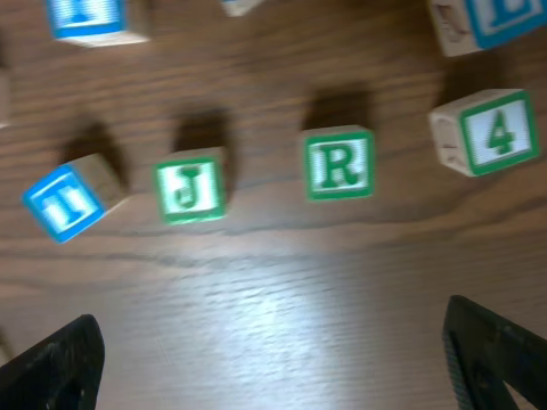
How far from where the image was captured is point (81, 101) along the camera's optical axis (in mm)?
189

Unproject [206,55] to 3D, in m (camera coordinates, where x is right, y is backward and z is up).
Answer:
(-0.033, -0.182, 0.074)

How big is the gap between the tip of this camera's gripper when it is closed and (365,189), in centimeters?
9.5

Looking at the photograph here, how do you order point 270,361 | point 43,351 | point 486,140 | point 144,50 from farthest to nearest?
point 270,361 → point 144,50 → point 486,140 → point 43,351

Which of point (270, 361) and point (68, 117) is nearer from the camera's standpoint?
point (68, 117)

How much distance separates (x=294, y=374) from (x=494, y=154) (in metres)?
0.169

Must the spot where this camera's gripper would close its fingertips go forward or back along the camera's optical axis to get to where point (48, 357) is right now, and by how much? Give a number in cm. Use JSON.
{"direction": "back", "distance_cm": 2.1}

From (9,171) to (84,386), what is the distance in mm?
165

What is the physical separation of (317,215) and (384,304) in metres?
0.068

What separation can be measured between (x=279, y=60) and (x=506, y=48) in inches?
4.26

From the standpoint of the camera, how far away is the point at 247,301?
0.220 metres

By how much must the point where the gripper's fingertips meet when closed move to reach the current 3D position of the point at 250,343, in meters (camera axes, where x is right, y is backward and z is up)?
(-0.011, -0.133, -0.051)

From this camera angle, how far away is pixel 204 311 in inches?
8.76

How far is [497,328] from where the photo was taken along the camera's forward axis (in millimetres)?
77

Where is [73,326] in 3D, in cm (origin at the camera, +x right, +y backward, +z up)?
(-4.7, -8.5, -2.8)

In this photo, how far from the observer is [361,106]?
0.613ft

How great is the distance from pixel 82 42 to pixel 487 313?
0.188m

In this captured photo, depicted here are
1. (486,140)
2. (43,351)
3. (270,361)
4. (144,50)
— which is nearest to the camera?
(43,351)

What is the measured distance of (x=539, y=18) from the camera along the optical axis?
14.6 cm

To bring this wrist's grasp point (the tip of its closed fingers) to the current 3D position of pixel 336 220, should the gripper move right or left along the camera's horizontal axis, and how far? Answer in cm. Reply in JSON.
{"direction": "right", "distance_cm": 3.8}

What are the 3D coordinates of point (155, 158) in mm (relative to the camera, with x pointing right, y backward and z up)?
(-63, -197, 25)

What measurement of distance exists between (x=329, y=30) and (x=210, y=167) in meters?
0.088

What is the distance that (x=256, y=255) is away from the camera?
211mm

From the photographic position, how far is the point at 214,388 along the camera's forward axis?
239 millimetres

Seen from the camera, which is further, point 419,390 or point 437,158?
point 419,390

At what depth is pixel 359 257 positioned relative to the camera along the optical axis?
210 mm

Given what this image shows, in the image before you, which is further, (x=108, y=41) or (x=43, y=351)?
(x=108, y=41)
